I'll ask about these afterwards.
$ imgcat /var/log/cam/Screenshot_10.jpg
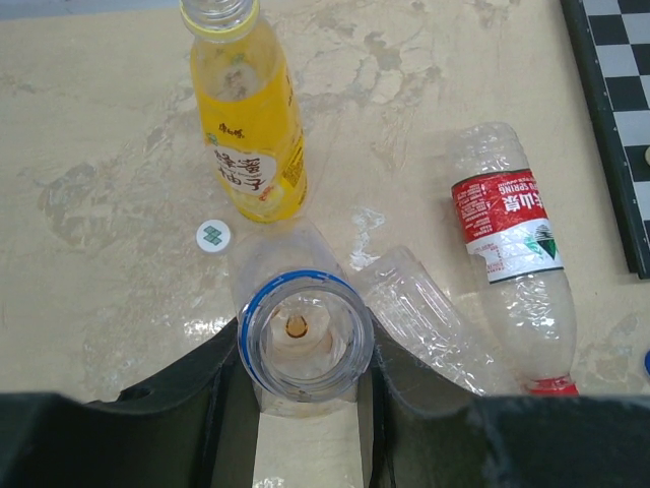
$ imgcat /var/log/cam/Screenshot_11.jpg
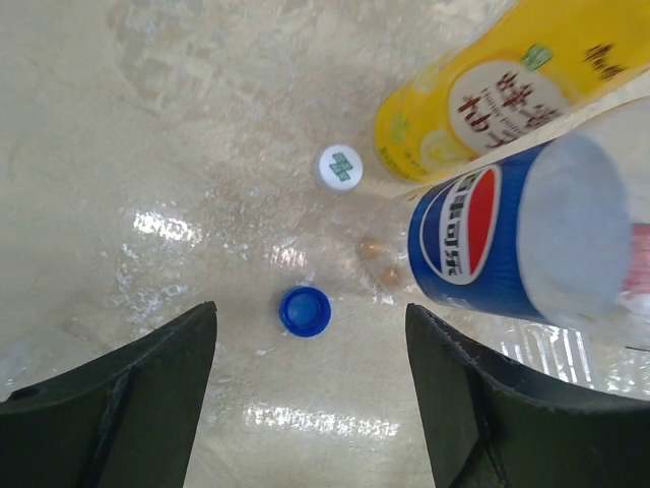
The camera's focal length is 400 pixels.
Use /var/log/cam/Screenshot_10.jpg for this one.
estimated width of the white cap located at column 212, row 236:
1.1 inches
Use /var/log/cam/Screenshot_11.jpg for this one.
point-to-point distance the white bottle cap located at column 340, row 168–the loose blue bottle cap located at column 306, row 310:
3.6 inches
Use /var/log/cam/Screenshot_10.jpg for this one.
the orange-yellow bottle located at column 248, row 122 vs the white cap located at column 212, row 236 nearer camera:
the orange-yellow bottle
